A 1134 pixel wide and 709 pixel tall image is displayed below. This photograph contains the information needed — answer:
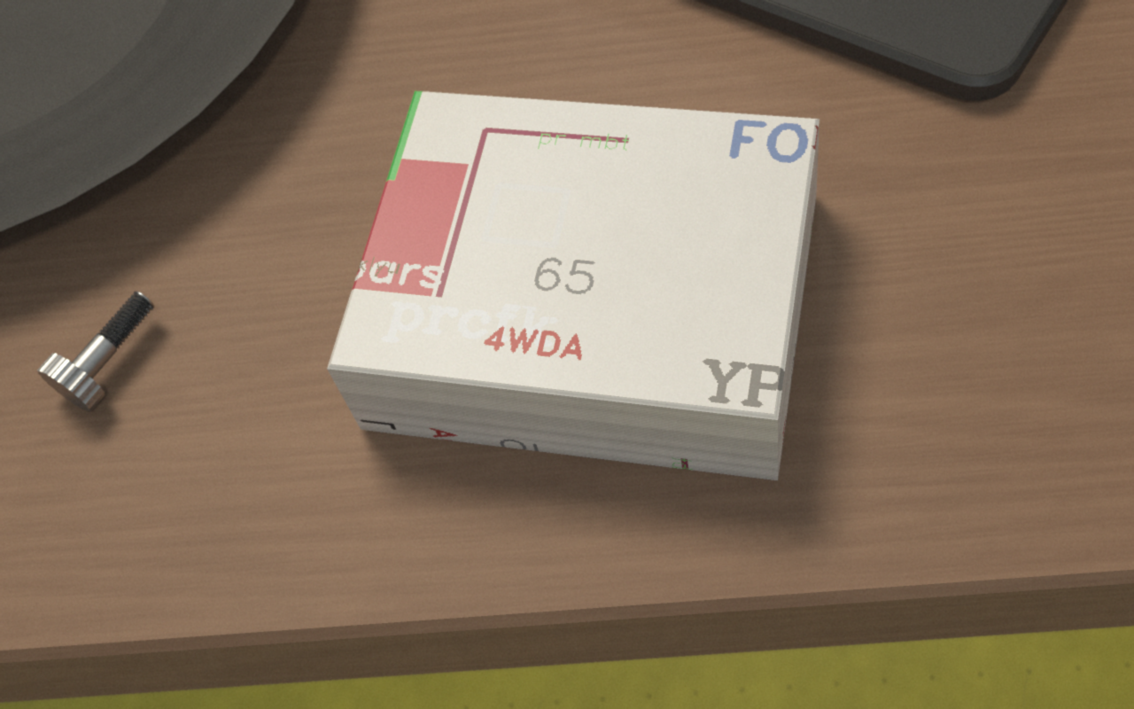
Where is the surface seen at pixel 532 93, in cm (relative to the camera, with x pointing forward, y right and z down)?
(34.7, -0.9, -6.4)

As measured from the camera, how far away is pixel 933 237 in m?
0.312

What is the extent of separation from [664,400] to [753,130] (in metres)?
0.066

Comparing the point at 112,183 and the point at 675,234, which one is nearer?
the point at 675,234

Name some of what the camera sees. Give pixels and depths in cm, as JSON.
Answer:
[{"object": "bolt", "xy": [94, 355], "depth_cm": 31.3}]

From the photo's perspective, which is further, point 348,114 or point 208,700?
point 208,700

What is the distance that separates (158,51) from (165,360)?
0.088 m

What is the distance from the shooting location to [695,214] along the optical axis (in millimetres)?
289

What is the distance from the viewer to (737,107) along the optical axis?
33.7 centimetres

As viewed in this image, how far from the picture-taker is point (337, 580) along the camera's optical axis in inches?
11.36

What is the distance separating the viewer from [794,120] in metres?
0.297

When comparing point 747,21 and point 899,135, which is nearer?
point 899,135

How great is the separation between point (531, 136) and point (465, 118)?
0.052ft

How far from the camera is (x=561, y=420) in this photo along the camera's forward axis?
0.924 ft

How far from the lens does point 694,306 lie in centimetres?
27.8

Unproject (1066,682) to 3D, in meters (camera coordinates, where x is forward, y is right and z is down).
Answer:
(0.876, 0.310, 0.204)

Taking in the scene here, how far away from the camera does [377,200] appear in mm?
337

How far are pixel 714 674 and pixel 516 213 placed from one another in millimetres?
664
